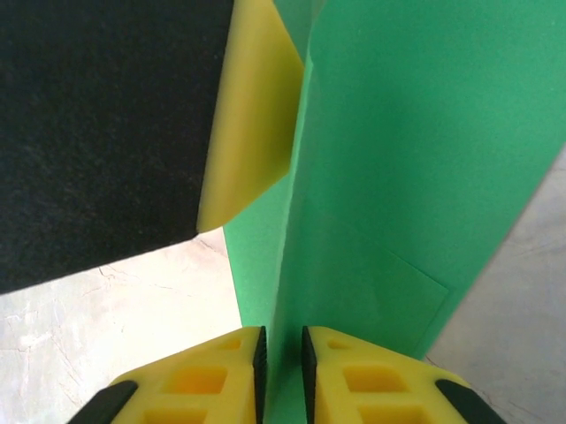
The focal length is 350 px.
Estimate depth: the paper located at (416,160). Measure in inches. 3.3 inches
Based on this photo, what's the distance between the paper located at (416,160) and the spot at (302,79)? Measure in inches. 1.4 inches
I'm trying to figure out if the spot at (302,79) or the spot at (279,367) is closer to the camera. Which? the spot at (302,79)
